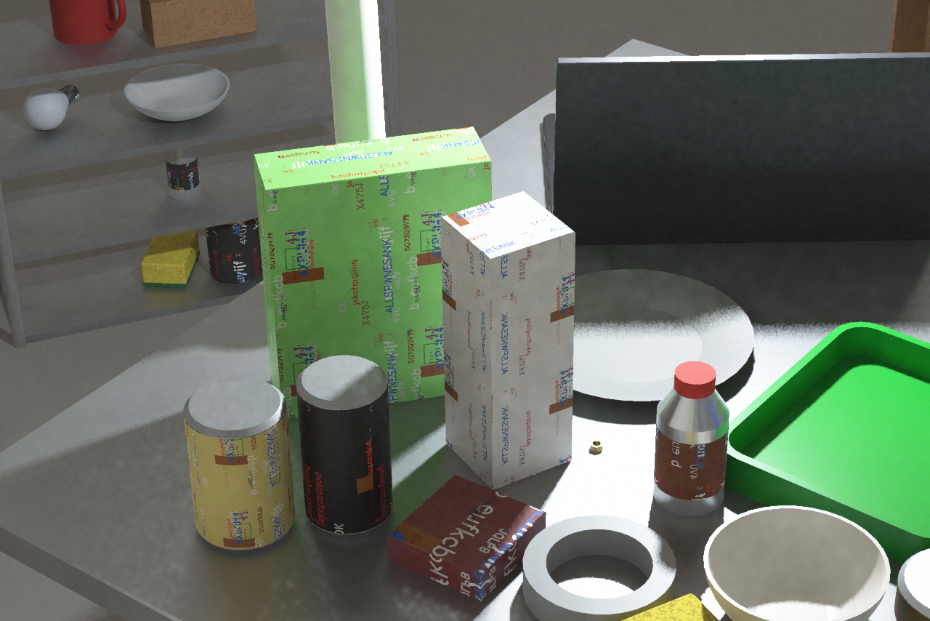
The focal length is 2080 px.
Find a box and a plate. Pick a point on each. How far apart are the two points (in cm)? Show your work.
Box: at (508, 337), depth ≈ 151.3 cm
Plate: at (652, 332), depth ≈ 175.2 cm
Difference in the image plane ≈ 12.6 cm
Depth difference = 175.2 − 151.3 = 23.9 cm
Distance = √(difference in the image plane² + depth difference²) = √(12.6² + 23.9²) = 27.0 cm
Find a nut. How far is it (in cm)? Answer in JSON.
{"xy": [596, 446], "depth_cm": 161.8}
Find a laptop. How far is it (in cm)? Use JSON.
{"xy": [741, 148], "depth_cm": 178.7}
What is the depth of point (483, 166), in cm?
157.9
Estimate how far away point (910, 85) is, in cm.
173.1
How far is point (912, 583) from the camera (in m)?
1.431
